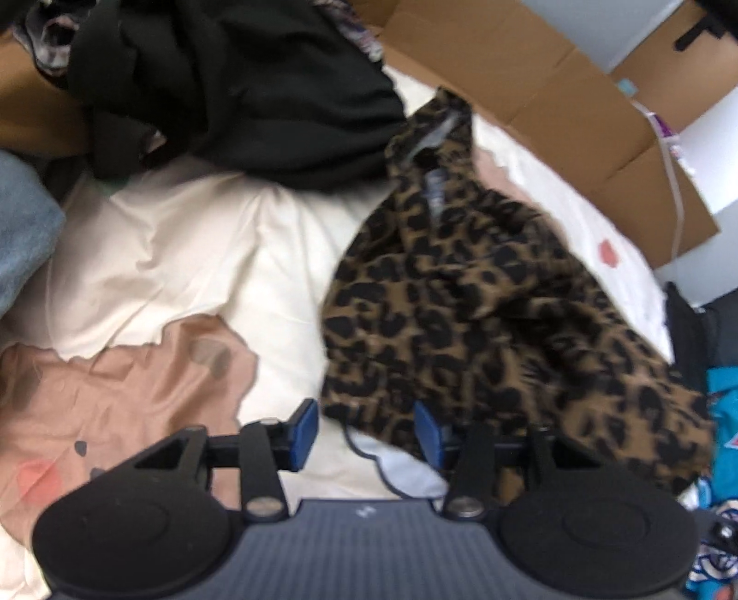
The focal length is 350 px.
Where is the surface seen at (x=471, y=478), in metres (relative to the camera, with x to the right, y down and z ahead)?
(0.024, 0.034, 0.070)

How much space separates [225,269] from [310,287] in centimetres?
5.9

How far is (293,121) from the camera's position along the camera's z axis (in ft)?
0.71

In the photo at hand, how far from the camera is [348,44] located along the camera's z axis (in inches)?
10.04

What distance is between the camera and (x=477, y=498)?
0.06 metres

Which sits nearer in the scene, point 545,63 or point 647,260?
point 545,63

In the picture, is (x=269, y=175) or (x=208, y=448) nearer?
(x=208, y=448)

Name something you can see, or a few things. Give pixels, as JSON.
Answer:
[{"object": "leopard-print garment", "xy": [485, 314]}]

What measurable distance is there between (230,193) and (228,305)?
0.277 feet

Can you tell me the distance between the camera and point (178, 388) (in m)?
0.18

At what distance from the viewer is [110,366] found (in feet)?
0.53

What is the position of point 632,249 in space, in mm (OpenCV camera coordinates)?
(492, -144, 481)

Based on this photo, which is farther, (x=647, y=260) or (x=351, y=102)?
(x=647, y=260)

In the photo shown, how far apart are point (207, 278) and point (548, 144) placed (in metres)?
0.58

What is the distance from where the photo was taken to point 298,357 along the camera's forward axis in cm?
21.5

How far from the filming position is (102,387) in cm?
15.8

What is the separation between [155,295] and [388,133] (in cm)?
20.7

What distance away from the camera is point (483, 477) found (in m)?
0.07
